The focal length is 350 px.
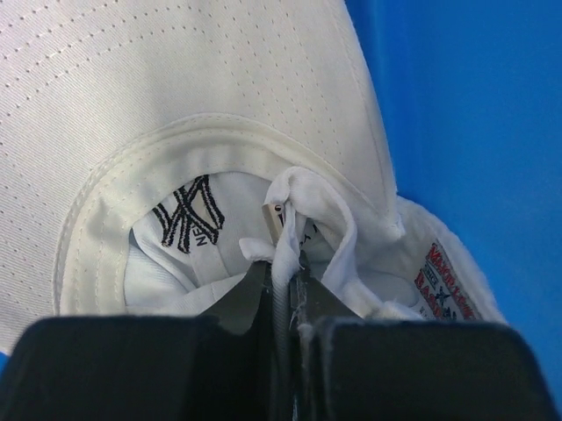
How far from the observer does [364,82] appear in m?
0.131

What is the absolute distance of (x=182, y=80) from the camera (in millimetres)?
128

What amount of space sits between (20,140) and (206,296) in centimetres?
9.0

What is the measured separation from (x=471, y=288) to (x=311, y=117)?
9.2cm

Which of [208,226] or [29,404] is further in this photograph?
[208,226]

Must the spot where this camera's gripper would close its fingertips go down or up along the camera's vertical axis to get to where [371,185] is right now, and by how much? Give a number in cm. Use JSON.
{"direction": "up", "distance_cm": 3.0}

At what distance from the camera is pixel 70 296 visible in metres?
0.142

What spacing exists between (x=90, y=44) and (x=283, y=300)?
0.109m

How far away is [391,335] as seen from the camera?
0.110 feet

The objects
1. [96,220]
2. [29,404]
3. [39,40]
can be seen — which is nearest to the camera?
[29,404]

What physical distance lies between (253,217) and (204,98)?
5.1 centimetres

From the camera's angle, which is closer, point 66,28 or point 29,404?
point 29,404

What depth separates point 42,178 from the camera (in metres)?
0.128

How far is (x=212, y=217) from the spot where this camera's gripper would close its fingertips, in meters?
0.035

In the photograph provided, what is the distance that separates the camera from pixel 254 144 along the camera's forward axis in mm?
139

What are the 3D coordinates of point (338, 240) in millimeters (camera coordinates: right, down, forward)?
(22, 11, 139)

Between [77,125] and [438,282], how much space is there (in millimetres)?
153

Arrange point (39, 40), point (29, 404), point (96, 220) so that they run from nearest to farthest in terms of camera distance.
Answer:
point (29, 404) → point (39, 40) → point (96, 220)

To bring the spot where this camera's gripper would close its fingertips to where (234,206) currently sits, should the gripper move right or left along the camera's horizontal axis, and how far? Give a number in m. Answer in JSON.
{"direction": "left", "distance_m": 0.020}

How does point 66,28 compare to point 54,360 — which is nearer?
point 54,360

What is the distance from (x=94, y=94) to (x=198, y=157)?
43 mm

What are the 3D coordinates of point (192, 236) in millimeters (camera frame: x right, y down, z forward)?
(-39, 9, 147)

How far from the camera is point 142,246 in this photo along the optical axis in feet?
0.475

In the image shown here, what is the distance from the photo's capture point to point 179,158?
139 millimetres

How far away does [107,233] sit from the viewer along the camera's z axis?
14.2cm

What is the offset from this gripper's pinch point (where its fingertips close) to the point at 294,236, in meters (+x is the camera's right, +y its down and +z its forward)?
(0.004, -0.011, -0.025)

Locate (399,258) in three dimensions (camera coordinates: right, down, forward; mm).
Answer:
(50, 19, 148)
